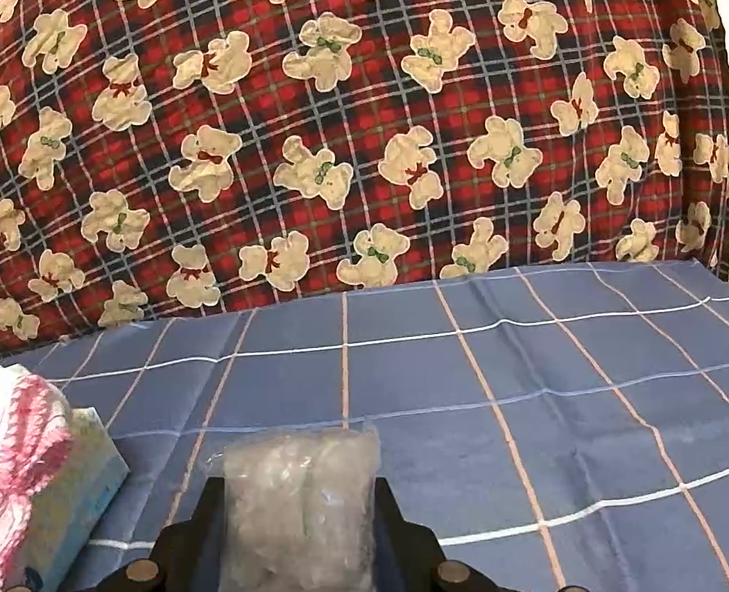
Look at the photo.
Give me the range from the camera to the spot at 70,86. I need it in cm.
The depth is 29.5 cm.
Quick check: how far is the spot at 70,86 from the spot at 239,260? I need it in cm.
It's about 25.0 cm.
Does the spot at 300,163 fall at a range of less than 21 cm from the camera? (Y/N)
N
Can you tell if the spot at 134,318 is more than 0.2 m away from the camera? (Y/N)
Y
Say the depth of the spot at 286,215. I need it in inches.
I'd estimate 15.6 in.
